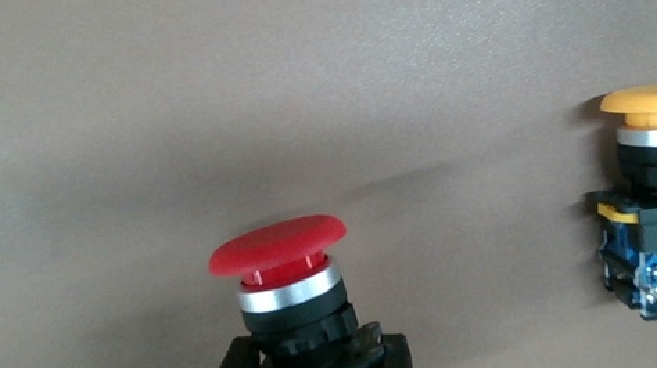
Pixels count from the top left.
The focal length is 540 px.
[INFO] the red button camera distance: 14.2cm
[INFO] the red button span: 3.7cm
